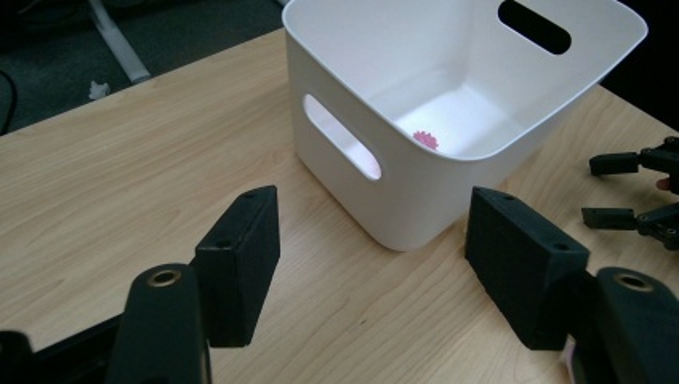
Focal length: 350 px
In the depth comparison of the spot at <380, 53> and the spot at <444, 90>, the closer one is the spot at <380, 53>.
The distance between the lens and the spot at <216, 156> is 0.347 m.
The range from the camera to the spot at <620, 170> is 0.362 m.
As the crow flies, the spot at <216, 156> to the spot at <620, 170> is 0.418 m.
